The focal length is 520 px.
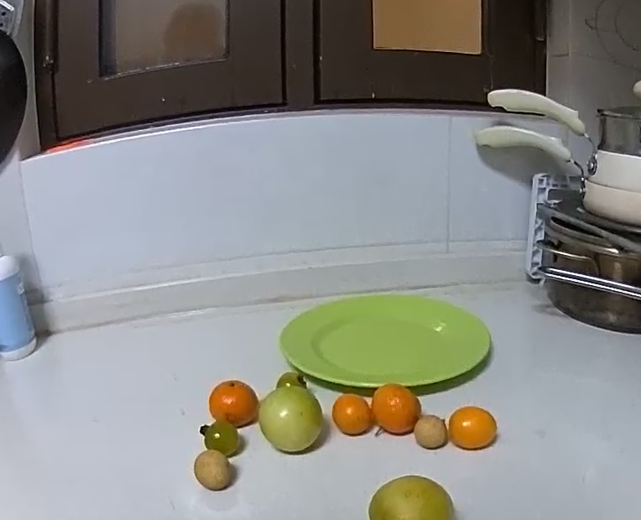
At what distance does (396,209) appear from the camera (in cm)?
70.3

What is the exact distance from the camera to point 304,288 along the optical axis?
27.64 inches

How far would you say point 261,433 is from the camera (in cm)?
40.4

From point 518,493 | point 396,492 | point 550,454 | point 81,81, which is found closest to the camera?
point 396,492

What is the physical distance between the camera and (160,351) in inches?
22.72

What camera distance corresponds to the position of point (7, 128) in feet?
1.896

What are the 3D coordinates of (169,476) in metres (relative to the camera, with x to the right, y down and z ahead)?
(-0.120, 0.158, 0.356)

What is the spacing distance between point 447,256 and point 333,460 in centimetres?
42.1

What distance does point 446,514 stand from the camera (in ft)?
0.843

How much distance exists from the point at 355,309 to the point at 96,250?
14.21 inches

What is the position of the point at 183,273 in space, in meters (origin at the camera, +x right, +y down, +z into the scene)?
(-0.187, 0.012, 0.690)

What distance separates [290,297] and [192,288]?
134mm

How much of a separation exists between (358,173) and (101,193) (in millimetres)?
341

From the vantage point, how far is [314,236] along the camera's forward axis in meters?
0.701

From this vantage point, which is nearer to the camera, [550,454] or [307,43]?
[550,454]

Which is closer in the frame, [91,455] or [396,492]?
[396,492]

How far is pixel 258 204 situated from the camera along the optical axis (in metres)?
0.680

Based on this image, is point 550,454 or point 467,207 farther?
point 467,207

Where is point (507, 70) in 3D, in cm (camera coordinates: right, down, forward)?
(27.3, -30.7, 73.0)

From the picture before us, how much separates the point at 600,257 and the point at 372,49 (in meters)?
0.421

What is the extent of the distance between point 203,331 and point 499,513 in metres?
0.427

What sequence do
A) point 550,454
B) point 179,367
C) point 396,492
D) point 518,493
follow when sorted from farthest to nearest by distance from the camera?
1. point 179,367
2. point 550,454
3. point 518,493
4. point 396,492

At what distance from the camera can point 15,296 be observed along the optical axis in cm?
57.9
